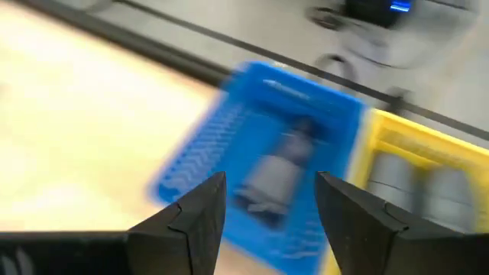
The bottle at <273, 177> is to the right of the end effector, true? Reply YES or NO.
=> YES
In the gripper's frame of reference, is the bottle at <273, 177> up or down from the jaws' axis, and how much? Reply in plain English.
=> The gripper should go 0.049 meters down.
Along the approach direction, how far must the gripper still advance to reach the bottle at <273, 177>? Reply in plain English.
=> I'd say 0.090 meters.
